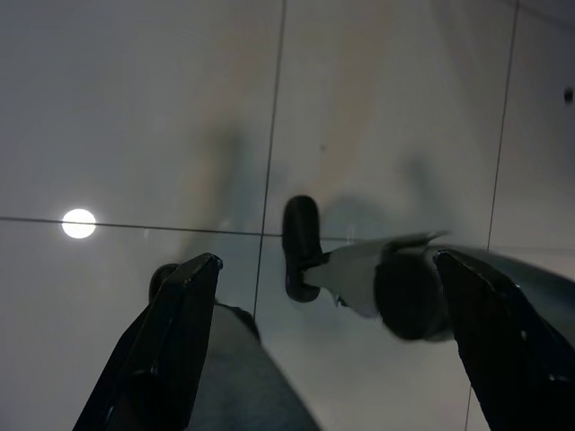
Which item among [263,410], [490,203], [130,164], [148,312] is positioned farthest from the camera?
[490,203]

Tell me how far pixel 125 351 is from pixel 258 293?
576 mm

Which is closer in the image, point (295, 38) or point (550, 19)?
point (295, 38)

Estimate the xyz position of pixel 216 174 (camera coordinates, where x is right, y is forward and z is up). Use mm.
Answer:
(-128, 589, 65)

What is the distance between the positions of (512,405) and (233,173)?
1.818ft

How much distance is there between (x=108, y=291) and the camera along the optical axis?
0.548 meters

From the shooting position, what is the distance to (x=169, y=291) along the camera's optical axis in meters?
0.081

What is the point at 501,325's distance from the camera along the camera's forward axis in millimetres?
79

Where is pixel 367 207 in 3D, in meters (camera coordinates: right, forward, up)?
(0.137, 0.700, 0.013)

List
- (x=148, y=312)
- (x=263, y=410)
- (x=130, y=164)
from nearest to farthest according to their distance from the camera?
(x=148, y=312) → (x=263, y=410) → (x=130, y=164)

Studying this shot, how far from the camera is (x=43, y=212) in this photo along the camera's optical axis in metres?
0.513

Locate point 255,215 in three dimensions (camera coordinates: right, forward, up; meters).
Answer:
(-0.068, 0.619, 0.000)

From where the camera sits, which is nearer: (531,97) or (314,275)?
(314,275)

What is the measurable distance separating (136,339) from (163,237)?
531 millimetres

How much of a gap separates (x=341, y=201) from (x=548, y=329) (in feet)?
1.991

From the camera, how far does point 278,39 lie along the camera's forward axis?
1.985ft

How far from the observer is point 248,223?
61.6 centimetres

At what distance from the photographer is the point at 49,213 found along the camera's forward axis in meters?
0.516

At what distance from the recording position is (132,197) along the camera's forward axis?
21.70 inches

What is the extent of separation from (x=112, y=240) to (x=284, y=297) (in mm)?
296

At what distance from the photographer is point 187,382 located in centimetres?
8.0

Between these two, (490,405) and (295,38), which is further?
(295,38)

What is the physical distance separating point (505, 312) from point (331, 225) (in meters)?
0.596
